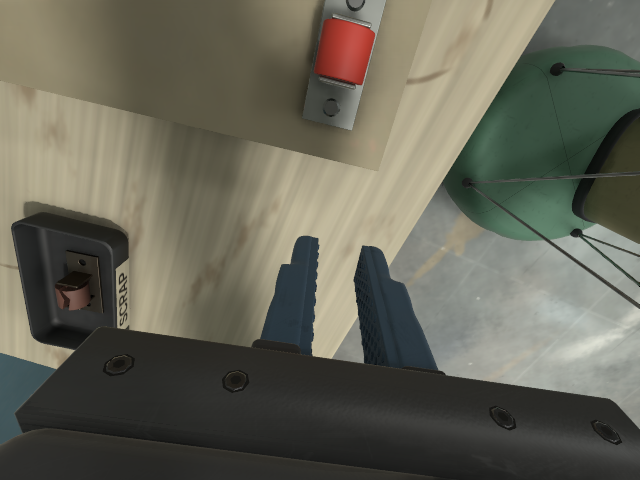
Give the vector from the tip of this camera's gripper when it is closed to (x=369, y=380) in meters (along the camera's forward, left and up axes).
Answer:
(-0.091, -0.002, -0.018)

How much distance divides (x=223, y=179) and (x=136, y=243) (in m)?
0.119

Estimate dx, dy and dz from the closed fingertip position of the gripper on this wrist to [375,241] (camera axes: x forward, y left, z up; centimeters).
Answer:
(15.3, -4.7, 0.8)

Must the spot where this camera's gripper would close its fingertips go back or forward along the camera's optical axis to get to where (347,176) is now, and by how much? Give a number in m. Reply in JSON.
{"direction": "forward", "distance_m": 0.126}

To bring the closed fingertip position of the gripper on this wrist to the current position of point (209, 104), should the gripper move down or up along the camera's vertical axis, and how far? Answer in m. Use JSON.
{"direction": "up", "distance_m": 0.093}

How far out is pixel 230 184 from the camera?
0.284 meters

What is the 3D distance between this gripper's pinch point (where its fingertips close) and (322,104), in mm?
97

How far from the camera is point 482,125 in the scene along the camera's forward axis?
0.796 metres

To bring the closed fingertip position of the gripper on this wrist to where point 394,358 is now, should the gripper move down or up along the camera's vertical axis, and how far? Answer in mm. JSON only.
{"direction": "down", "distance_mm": 24}

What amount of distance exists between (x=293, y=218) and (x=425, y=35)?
0.181m

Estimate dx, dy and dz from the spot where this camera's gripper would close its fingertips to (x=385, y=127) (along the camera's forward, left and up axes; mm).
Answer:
(41, -33, 80)

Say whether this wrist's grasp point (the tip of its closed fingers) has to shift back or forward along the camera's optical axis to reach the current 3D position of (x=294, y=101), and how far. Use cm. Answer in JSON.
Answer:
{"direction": "forward", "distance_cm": 3.6}

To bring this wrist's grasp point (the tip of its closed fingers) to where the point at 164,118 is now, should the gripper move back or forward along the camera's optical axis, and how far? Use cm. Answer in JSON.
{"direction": "forward", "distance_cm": 4.2}

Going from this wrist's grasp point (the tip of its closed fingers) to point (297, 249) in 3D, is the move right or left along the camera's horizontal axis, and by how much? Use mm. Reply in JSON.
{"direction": "left", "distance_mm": 18}

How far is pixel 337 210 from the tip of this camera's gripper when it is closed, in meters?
0.145

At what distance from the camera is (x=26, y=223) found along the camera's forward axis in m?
0.274

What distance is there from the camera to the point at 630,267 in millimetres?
1186

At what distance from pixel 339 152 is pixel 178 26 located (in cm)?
11.5

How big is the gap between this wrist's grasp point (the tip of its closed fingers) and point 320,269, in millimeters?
170

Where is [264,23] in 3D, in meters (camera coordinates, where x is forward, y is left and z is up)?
(0.171, 0.031, 0.120)
